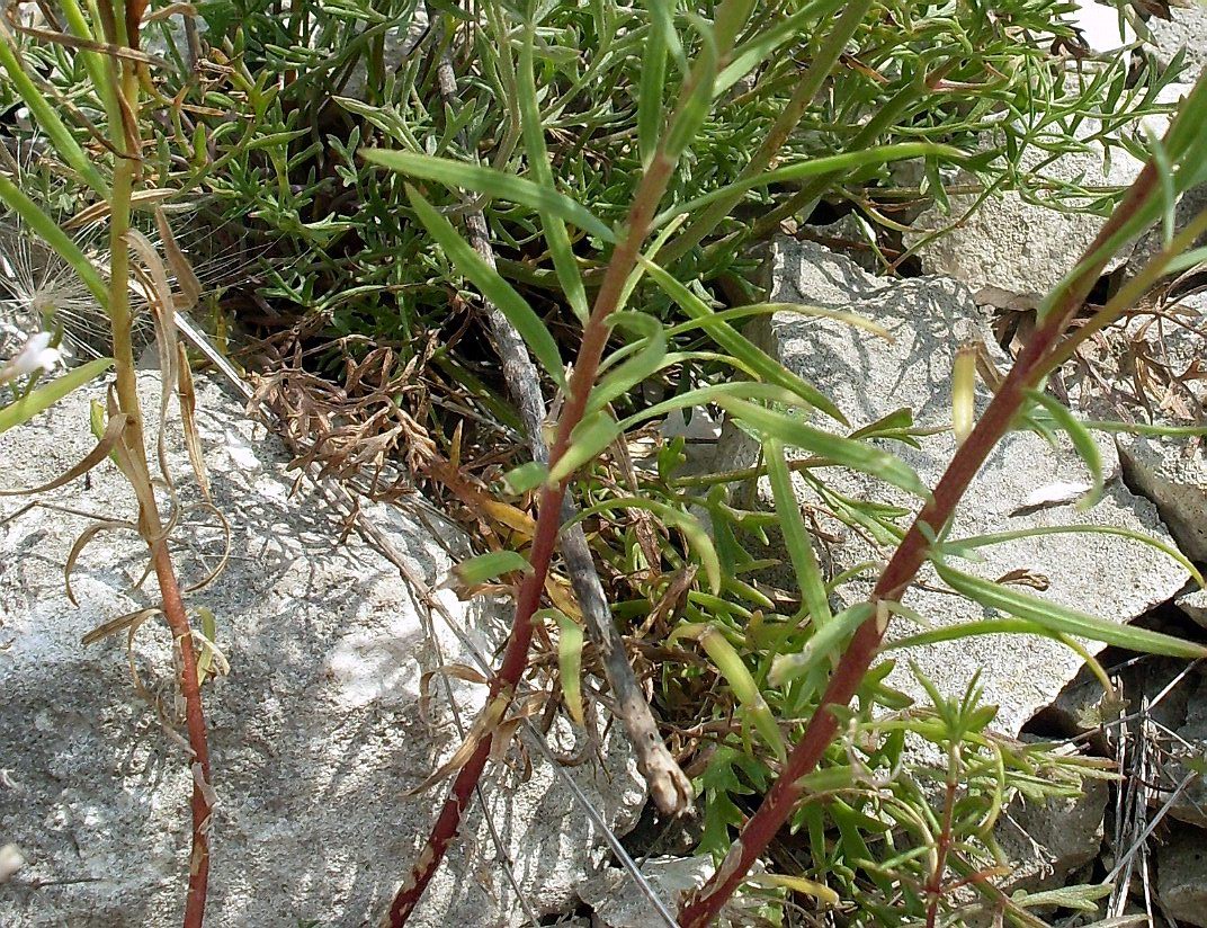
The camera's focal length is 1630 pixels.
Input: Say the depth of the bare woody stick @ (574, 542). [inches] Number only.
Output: 12.9
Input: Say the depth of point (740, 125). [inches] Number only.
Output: 17.0
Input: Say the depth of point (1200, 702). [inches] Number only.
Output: 17.9
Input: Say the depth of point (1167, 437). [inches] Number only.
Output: 18.3
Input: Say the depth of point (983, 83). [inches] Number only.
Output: 16.6
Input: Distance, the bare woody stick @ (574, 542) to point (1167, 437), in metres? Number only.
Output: 0.216
